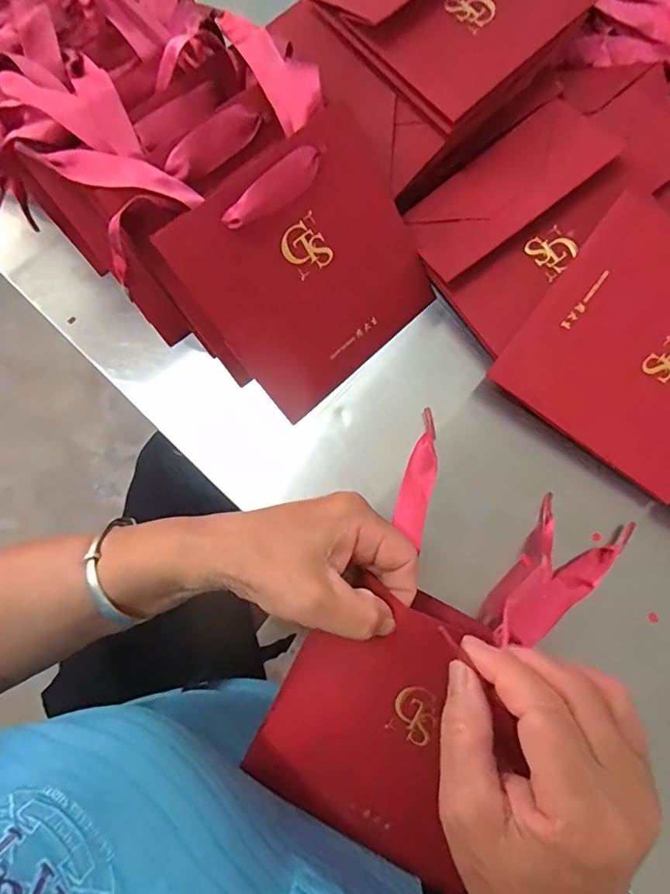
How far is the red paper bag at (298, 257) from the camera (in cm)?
30.6
